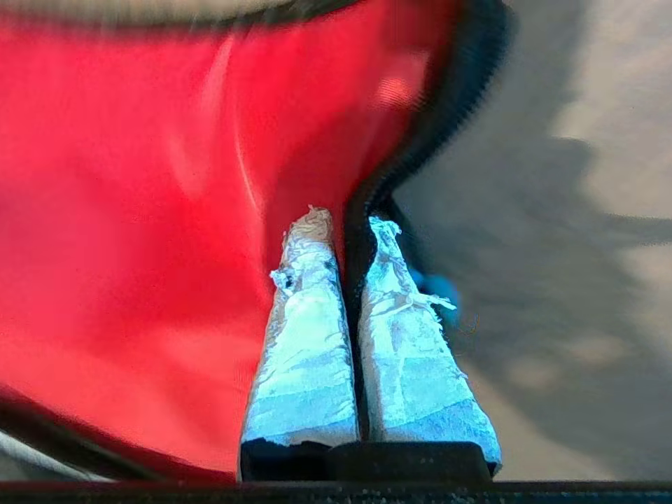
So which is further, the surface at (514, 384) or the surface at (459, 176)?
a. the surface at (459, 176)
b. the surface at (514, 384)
b.
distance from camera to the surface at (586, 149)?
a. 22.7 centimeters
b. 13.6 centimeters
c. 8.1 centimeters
a.
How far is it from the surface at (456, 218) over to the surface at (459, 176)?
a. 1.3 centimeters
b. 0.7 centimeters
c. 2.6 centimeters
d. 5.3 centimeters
c.
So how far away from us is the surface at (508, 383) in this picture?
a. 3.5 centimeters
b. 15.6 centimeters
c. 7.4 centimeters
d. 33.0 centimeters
d.
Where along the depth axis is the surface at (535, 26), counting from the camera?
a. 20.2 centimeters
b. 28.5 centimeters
a.
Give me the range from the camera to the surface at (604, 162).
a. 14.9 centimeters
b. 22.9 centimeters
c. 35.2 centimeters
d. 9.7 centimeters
b.
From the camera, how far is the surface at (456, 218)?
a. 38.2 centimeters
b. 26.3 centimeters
b.
